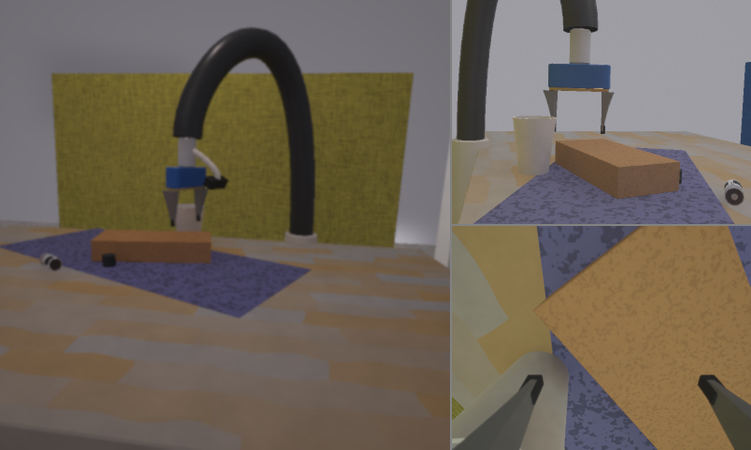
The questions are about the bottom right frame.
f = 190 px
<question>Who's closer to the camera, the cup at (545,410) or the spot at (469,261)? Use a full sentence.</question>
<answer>Checking the cup at (545,410) against the spot at (469,261), the one with less depth is the cup at (545,410).</answer>
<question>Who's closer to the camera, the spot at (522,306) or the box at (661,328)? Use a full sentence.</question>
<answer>Checking the spot at (522,306) against the box at (661,328), the one with less depth is the box at (661,328).</answer>
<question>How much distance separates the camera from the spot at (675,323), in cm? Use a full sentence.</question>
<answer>The camera sees the spot at (675,323) at a depth of 12.0 cm.</answer>
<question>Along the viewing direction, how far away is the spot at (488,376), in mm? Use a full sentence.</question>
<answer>The distance from the camera to the spot at (488,376) is 198 mm.</answer>
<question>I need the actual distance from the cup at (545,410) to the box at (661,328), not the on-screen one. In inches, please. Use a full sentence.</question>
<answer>The straight-line distance between the cup at (545,410) and the box at (661,328) is 3.6 in.</answer>
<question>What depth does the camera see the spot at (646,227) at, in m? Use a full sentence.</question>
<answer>From the lens, the spot at (646,227) is about 0.097 m away.</answer>
